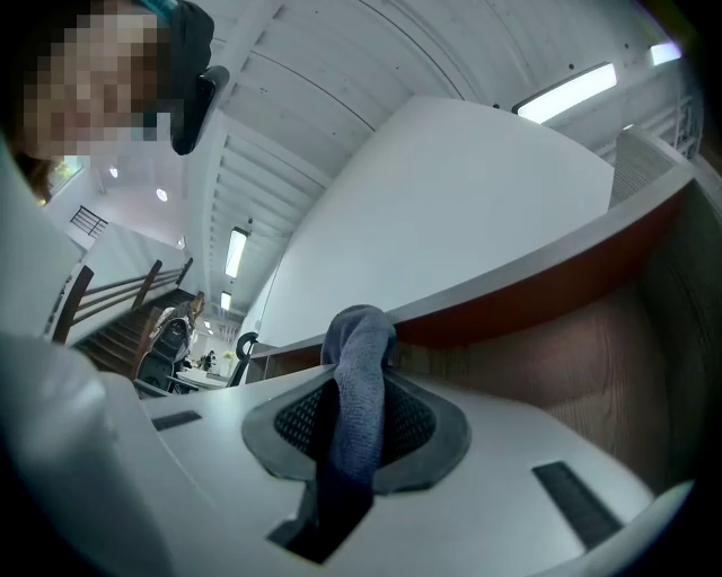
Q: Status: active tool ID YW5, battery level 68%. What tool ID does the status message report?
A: YW5
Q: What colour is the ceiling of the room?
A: The ceiling is white.
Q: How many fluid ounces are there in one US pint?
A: 16 fluid ounces.
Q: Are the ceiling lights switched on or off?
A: Switched on.
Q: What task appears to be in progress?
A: A gripper appears to be holding and moving a piece of fabric.
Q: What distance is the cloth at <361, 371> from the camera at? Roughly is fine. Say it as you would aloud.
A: nine centimetres
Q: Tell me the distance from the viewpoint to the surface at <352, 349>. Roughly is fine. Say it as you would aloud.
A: nine centimetres
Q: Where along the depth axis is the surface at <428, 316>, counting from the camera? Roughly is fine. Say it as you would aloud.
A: ten centimetres
